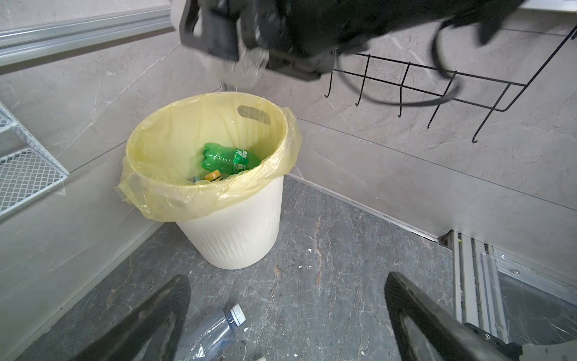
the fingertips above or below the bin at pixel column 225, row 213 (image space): below
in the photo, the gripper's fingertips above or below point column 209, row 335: above
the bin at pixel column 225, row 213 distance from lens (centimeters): 30.8
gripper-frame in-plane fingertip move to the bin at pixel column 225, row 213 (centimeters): 9.3 to the left, 10.5 down
